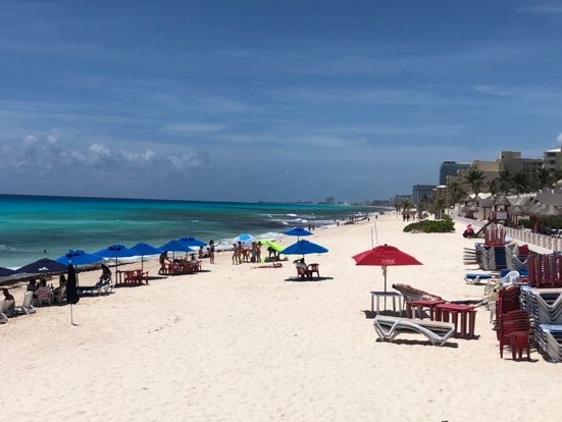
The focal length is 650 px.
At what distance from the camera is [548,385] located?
31.7ft

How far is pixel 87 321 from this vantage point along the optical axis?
613 inches

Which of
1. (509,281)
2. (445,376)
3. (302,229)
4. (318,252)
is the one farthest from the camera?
(302,229)

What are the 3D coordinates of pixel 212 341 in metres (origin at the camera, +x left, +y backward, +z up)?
(1.33, -12.41, -2.53)

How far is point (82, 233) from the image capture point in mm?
59234

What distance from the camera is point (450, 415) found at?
8.34 m

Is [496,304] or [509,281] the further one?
[509,281]

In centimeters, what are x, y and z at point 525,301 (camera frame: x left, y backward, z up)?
(-429, -1226, -162)

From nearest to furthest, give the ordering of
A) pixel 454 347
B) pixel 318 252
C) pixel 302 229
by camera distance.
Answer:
pixel 454 347 → pixel 318 252 → pixel 302 229

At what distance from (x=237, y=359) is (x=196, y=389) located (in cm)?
184

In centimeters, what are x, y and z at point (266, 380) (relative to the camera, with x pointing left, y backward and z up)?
(24, -970, -253)

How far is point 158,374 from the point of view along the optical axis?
10027 mm

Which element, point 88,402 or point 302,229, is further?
point 302,229

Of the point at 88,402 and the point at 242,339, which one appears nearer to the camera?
the point at 88,402

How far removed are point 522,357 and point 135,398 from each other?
6.36 meters

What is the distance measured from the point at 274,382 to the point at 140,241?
43.4m

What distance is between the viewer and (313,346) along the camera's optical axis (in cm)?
1200

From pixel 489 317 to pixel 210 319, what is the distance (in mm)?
6196

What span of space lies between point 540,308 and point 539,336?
22.7 inches

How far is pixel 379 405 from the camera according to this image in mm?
8686

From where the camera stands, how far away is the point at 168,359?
434 inches

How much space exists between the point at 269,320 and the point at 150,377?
5079 millimetres

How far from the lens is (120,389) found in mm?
9191
